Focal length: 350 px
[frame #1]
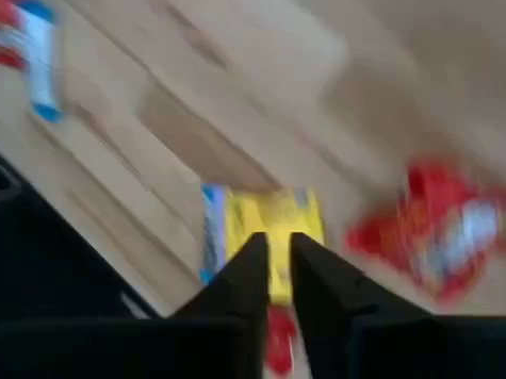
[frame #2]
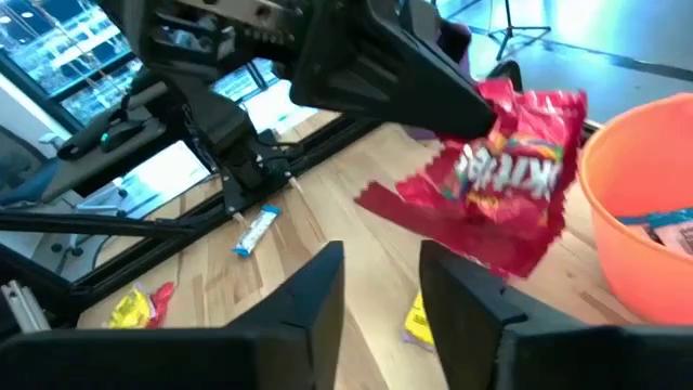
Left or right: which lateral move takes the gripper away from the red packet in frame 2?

Left

